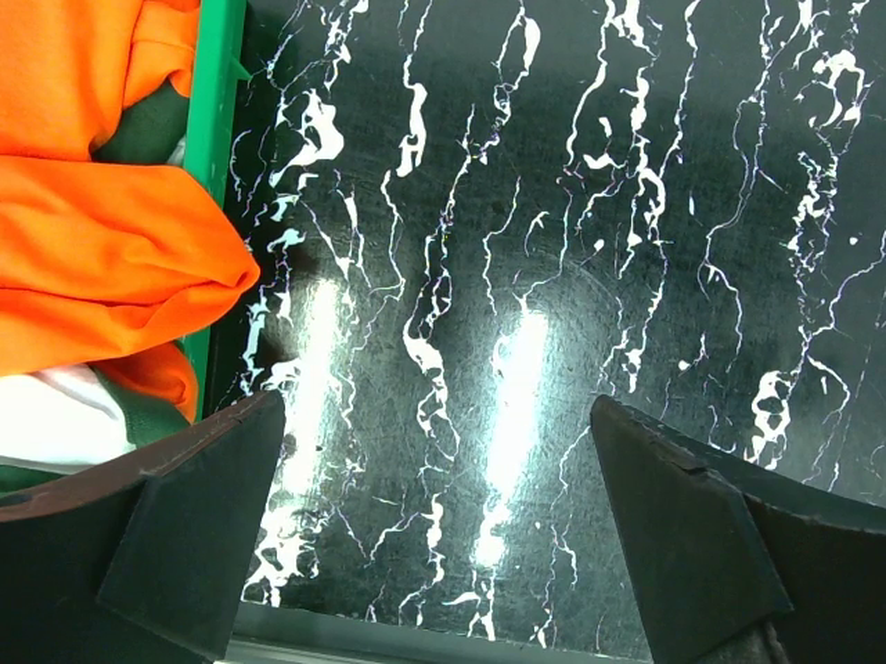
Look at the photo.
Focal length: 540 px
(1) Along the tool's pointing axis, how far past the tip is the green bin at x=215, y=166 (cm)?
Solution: around 14.9 centimeters
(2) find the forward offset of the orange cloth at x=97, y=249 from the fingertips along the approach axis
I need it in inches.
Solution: around 3.3 inches
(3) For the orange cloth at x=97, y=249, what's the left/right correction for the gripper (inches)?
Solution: left 5.5 inches
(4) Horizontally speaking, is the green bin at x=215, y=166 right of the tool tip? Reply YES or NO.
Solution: NO
